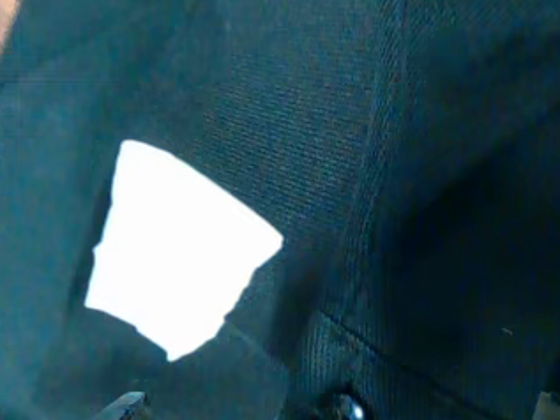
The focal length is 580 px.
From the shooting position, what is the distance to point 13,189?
19.7 centimetres

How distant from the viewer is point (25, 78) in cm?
18.7

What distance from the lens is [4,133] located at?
0.193m

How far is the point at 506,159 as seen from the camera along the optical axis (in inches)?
5.42

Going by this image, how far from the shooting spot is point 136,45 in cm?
17.3

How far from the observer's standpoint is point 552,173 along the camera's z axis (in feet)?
0.446

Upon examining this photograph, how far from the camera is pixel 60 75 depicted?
0.181 metres

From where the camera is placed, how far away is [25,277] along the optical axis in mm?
204

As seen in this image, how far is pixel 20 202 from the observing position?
197 mm
